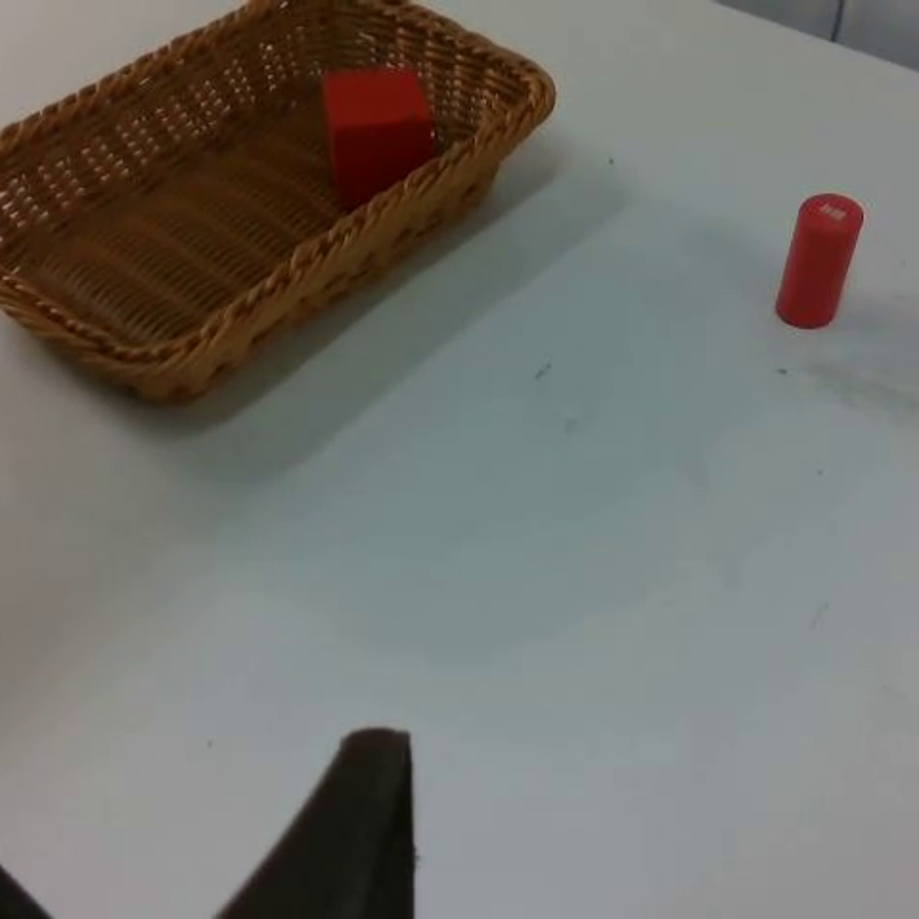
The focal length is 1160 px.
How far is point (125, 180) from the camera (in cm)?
62.3
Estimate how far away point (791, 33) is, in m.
0.751
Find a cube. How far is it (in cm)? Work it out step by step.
Pixel: (378, 115)
Endpoints: (330, 141), (431, 129)
Apparent size = sqrt((431 - 330)**2 + (141 - 129)**2) = 102 px
Physical size ~ 5.0 cm
Depth = focal length * physical size / apparent size = 1160 * 5.0 / 102 = 56.9 cm
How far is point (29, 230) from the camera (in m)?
0.594
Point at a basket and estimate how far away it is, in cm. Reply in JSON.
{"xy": [157, 221], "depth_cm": 61.4}
